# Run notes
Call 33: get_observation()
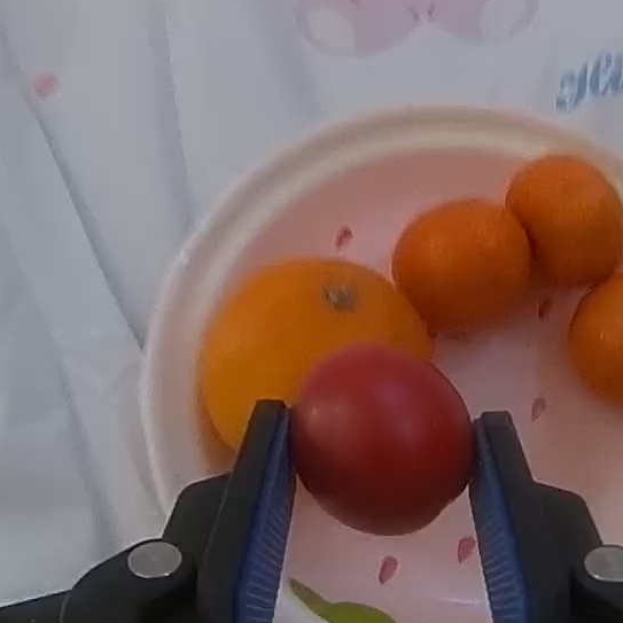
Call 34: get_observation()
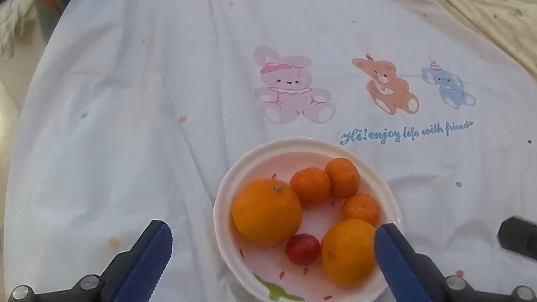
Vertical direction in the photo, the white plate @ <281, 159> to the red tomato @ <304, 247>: down.
